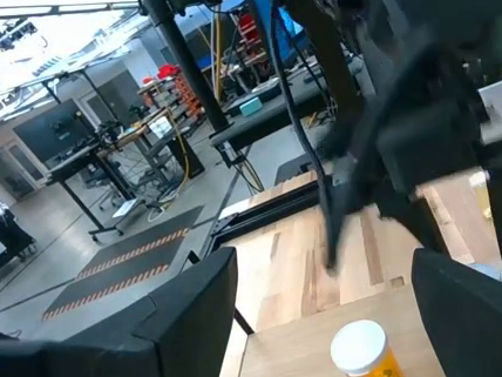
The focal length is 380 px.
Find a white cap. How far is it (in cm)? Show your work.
Position in the image: (360, 341)
Opposite edges: (338, 367), (379, 326)
Apparent size = sqrt((379 - 338)**2 + (367 - 326)**2) = 58 px
Physical size ~ 4.5 cm
Depth = focal length * physical size / apparent size = 380 * 4.5 / 58 = 29.5 cm
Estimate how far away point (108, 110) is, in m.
4.601
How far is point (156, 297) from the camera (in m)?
0.073
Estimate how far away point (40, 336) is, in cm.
290.9
